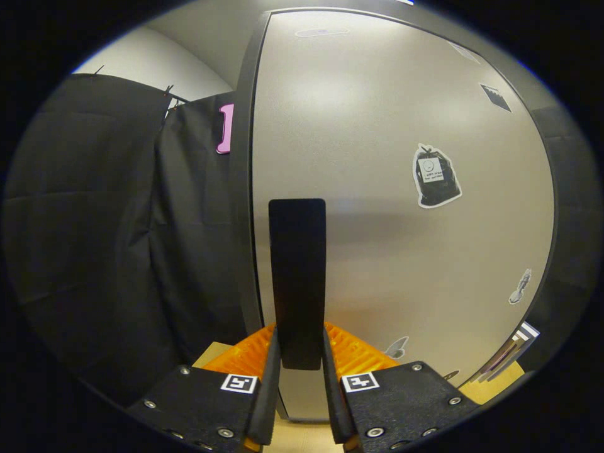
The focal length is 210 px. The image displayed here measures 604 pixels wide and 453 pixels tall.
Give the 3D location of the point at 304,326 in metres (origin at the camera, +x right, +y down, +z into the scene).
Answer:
(0.001, 0.067, 0.108)

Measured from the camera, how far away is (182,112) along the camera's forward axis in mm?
777

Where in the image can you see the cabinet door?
(399, 207)

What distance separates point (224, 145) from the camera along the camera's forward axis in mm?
778

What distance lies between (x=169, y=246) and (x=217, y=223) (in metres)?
0.224

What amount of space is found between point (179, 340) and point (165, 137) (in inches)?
41.13

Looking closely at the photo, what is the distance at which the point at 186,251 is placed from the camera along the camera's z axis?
0.685m

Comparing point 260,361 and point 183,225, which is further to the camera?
point 183,225

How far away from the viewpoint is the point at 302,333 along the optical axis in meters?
0.109

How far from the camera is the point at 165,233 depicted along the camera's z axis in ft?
2.230

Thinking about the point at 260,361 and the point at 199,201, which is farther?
the point at 199,201

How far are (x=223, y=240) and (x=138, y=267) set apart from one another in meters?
0.368

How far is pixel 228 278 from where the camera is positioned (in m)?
0.694

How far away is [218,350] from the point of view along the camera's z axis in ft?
1.767

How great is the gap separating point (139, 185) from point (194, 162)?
263mm

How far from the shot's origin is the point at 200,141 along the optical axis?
0.770m

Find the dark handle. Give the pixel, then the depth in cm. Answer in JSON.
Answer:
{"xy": [297, 283], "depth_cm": 10.5}

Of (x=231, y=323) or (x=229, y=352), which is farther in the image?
(x=231, y=323)

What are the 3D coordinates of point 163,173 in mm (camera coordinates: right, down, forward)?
(-588, -266, 708)
